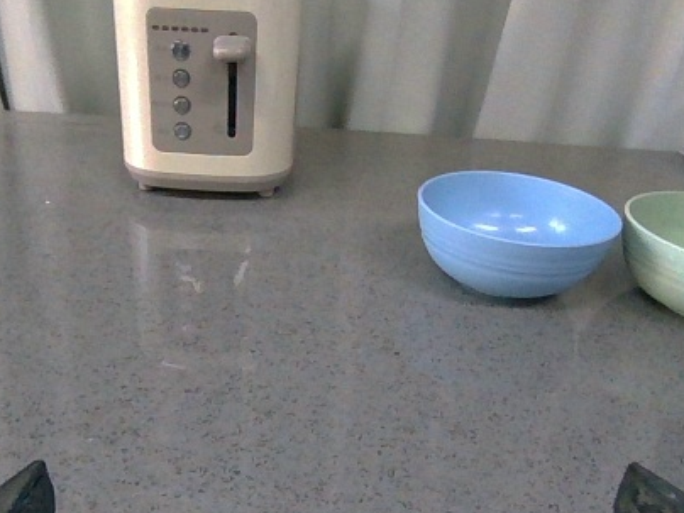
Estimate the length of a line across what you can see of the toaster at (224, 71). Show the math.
True span ≈ 14.1 cm
Edges: (117, 65), (294, 75)
Apparent span = √((294 - 117)² + (75 - 65)²) = 177 px
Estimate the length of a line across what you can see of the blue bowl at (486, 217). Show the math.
True span ≈ 12.4 cm
Edges: (422, 234), (617, 234)
Apparent span = 617 - 422 = 195 px
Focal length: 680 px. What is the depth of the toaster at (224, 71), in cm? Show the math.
Depth = focal length × true span / apparent span = 680 × 14.1 / 177 = 54.2 cm
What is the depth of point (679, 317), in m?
0.45
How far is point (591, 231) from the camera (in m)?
0.46
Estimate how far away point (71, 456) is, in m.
0.31
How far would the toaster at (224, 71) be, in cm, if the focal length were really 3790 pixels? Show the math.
Depth = focal length × true span / apparent span = 3790 × 14.1 / 177 = 301.9 cm
